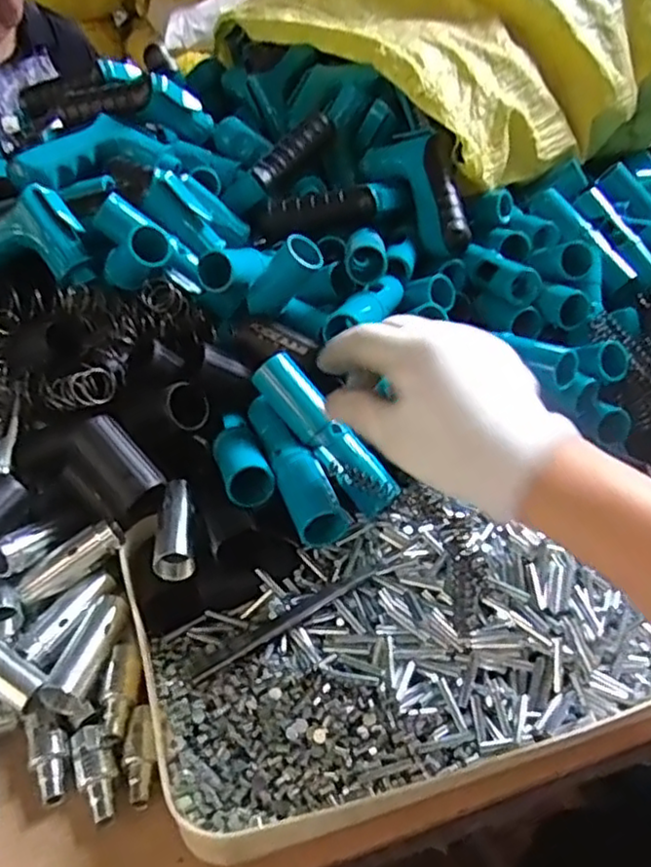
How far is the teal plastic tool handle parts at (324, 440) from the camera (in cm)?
43.7
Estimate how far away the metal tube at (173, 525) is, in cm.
43.4
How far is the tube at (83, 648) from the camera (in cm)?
40.0
